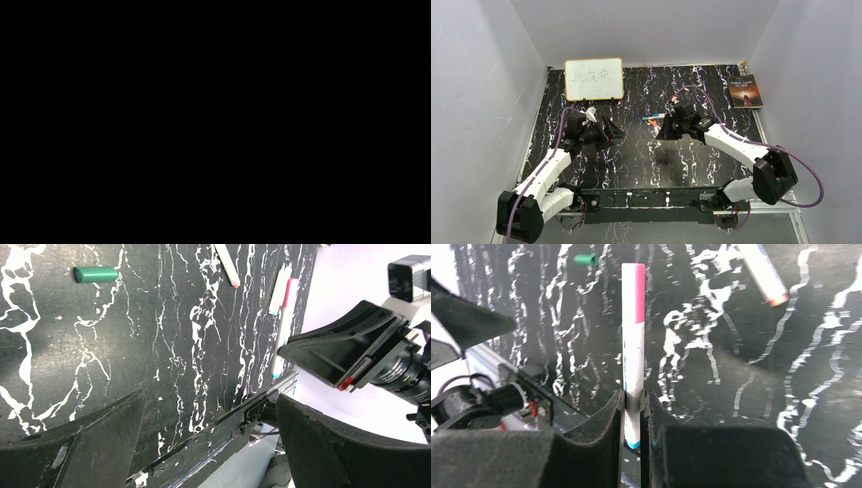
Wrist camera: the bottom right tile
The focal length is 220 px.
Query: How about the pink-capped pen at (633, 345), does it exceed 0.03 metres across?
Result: No
